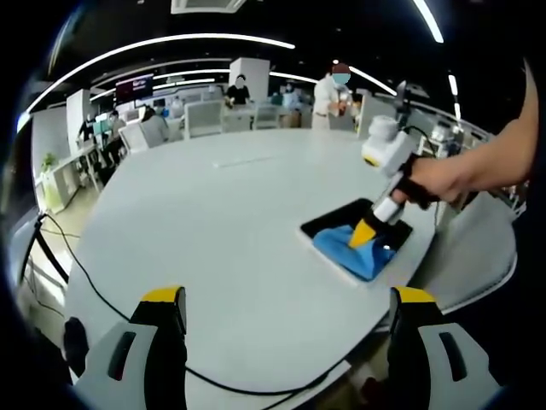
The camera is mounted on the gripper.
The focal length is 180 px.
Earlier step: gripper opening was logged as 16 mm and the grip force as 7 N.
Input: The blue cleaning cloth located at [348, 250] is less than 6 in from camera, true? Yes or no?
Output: No
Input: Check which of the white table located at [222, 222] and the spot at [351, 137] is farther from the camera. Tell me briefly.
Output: Probably the spot at [351, 137].
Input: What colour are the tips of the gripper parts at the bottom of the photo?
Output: Yellow.
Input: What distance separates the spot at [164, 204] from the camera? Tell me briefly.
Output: Close to 14.6 in.
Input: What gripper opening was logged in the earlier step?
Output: The logged gripper opening was 16 mm.
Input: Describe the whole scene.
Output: A fisheye view shows a large white table in a busy office, with gripper parts at the bottom left and right. On the right, an arm holds a device with a yellow tip over a blue, crumpled item in a dark tray. People, desks and long ceiling lights are visible in the background.
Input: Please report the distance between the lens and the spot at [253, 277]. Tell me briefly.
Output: Somewhere near 9.4 in.
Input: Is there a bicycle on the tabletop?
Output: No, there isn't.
